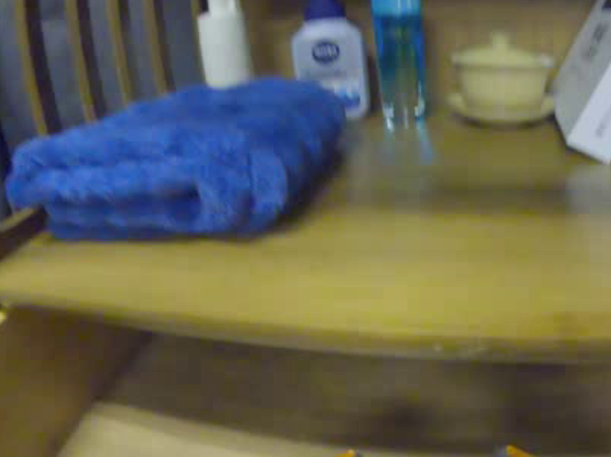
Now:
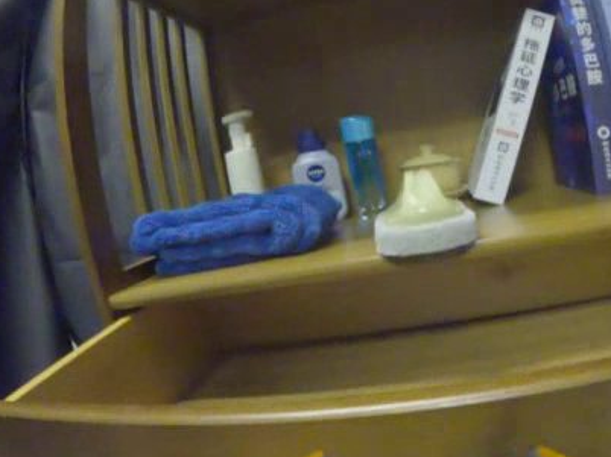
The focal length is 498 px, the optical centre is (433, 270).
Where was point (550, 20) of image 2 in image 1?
out of view
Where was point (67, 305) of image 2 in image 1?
hidden
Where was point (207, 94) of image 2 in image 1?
out of view
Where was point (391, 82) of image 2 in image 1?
out of view
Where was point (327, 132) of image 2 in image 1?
out of view
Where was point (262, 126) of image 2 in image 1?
out of view
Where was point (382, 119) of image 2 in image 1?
out of view
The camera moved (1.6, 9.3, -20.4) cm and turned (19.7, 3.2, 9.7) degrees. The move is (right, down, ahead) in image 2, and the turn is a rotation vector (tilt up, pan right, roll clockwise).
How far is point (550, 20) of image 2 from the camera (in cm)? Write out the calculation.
In image 1: out of view, so can't triangulate
Depth: about 47.0 cm
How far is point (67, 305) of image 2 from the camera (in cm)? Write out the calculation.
In image 1: hidden, so can't triangulate
Depth: about 70.5 cm
